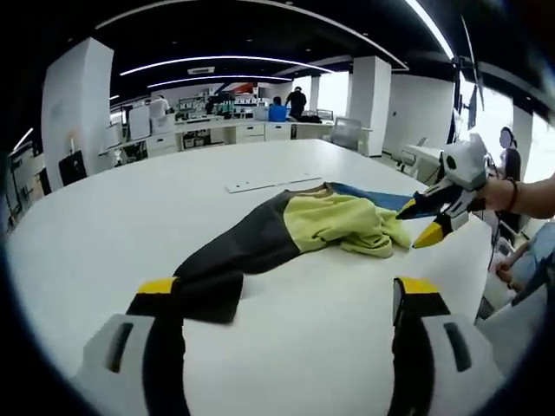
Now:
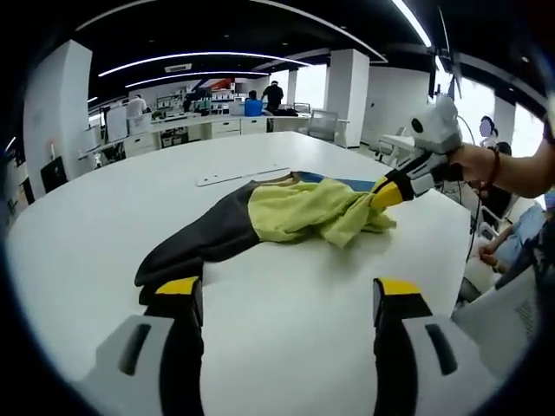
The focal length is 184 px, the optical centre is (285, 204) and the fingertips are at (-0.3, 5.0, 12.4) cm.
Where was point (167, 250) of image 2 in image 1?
[202, 260]
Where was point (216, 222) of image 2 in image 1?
[252, 232]
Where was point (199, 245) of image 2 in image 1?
[237, 256]
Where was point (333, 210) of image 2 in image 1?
[367, 223]
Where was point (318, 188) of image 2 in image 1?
[353, 201]
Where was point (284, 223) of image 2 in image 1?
[320, 234]
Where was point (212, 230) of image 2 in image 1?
[248, 240]
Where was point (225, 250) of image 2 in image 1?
[265, 262]
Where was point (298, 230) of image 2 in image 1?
[333, 240]
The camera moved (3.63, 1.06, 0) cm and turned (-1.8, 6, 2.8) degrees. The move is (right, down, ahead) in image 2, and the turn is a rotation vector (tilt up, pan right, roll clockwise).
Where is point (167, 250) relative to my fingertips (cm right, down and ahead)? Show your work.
Match in image 1: (202, 260)
Lens distortion: too large to triangulate
Estimated depth ≈ 23.0 cm
Right of the camera ≈ -17.9 cm
Down from the camera ≈ 7.0 cm
From the fingertips = (right, down, depth) - fingertips = (-17.9, 7.0, 23.0) - (-0.3, 5.0, 12.4) = (-17.6, 2.0, 10.6) cm
Between the fingers? no
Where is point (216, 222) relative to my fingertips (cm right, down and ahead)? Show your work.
Match in image 1: (252, 232)
Lens distortion: too large to triangulate
Estimated depth ≈ 31.4 cm
Right of the camera ≈ -12.5 cm
Down from the camera ≈ 3.3 cm
From the fingertips = (right, down, depth) - fingertips = (-12.5, 3.3, 31.4) - (-0.3, 5.0, 12.4) = (-12.2, -1.7, 19.0) cm
Between the fingers? no
